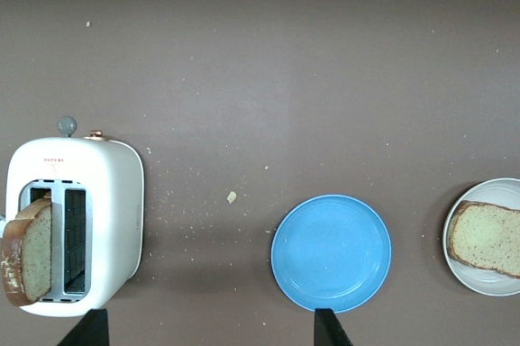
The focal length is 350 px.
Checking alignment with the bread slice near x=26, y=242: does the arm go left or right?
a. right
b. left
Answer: b. left
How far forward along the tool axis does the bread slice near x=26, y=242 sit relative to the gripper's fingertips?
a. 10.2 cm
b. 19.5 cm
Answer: b. 19.5 cm
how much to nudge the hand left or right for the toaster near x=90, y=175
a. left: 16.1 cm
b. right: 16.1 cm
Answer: a. left: 16.1 cm
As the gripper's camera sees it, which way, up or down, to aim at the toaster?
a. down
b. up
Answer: b. up
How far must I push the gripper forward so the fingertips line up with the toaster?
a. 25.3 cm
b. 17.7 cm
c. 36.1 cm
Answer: a. 25.3 cm
